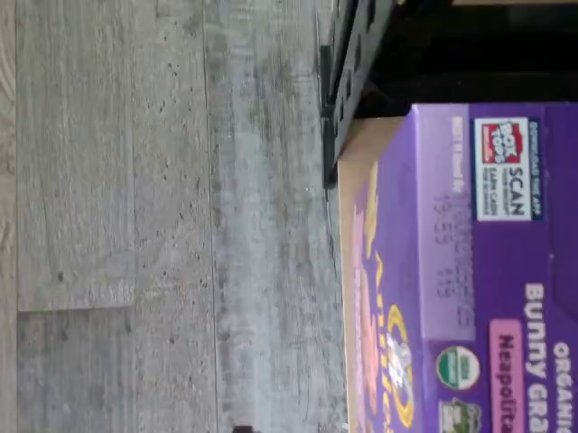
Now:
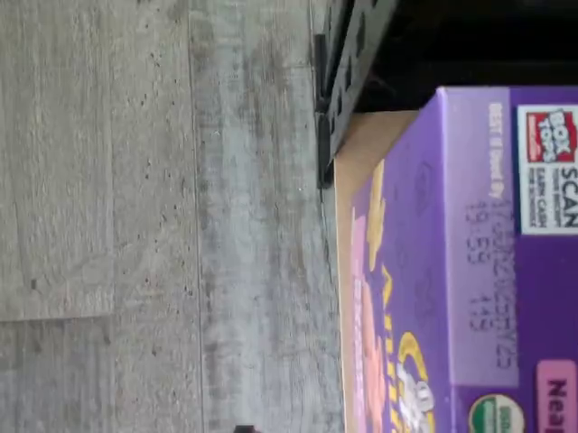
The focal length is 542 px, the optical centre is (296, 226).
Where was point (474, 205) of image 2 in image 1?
[440, 198]
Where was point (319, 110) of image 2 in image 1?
[324, 115]
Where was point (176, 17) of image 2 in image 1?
[192, 30]
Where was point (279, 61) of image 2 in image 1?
[287, 70]
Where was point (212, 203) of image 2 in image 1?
[225, 202]
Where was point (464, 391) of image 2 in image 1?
[432, 343]
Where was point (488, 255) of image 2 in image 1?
[450, 237]
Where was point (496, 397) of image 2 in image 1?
[457, 348]
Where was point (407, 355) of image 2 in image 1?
[393, 325]
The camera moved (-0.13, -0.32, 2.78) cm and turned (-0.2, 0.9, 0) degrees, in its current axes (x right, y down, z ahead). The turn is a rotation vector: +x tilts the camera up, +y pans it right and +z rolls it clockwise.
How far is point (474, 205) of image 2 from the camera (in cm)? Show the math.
Match in image 1: (440, 198)
Lens distortion: small
Corrected for the turn = (440, 198) rotated by (0.2, -0.9, 0) degrees = (431, 196)
Parallax in x = 431 - 474 = -43 px
Pixels from centre = 431 - 296 = 135 px
Depth = (focal length * move right - pixels from centre * move ahead) / parallax = (542 * (-0.13) - 135 * 2.78) / (-43) = (-70.46 - 375.3) / (-43) = -445.76 / (-43) = 10.4 cm
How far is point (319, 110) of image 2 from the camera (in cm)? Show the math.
Match in image 1: (324, 115)
Lens distortion: small
Corrected for the turn = (324, 115) rotated by (0.2, -0.9, 0) degrees = (315, 113)
Parallax in x = 315 - 319 = -4 px, too small to triangulate
Estimated depth: about 37.8 cm
